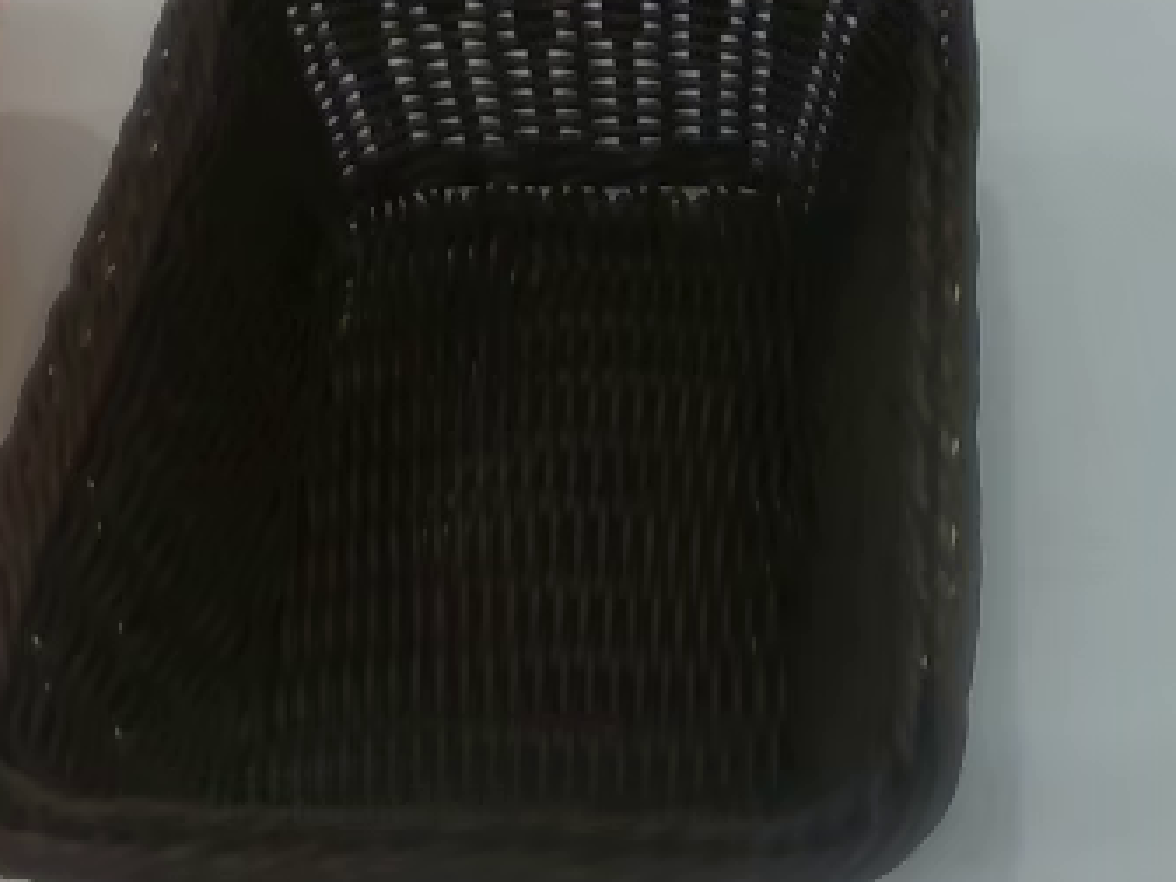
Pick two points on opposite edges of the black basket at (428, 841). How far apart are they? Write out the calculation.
Physical span ≈ 19.8 cm
Opposite edges: (20, 412), (975, 443)
Span in the image = sqrt((975 - 20)^2 + (443 - 412)^2) = 956 px
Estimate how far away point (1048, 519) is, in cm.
55.6
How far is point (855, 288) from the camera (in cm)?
56.0
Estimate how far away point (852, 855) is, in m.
0.383
